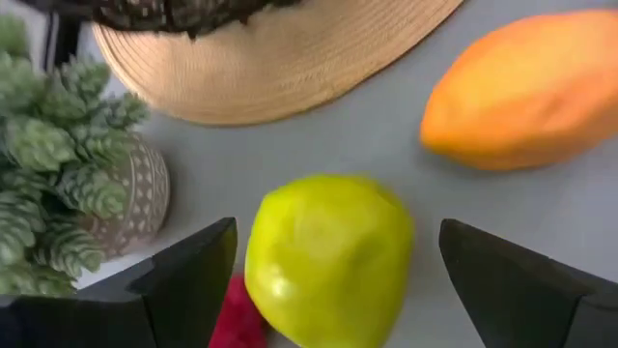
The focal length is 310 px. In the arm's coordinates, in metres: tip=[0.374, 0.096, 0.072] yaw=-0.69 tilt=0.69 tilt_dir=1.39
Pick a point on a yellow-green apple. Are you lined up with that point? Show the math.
Yellow-green apple: at (328, 256)
Where the gripper would land, going straight down: (343, 232)
Gap right in the image ~ -0.004 m
Gap up in the image ~ -0.009 m
Image right, in the arm's axes = (cos(yaw), sin(yaw)) = (cos(-0.69), sin(-0.69)) = (0.771, -0.637)
Image up, in the arm's axes = (-sin(yaw), cos(yaw)) = (0.637, 0.771)
Move = gap right * image right + gap up * image up = -0.004 * (0.771, -0.637) + (-0.009) * (0.637, 0.771) = (-0.009, -0.004) m
Goal = tip + move = (0.374, 0.096) + (-0.009, -0.004) = (0.365, 0.092) m
Length of the move = sqrt((-0.009)**2 + (-0.004)**2) = 0.010 m
Lined up (within 0.02 m)? 0.010 < 0.02, so yes
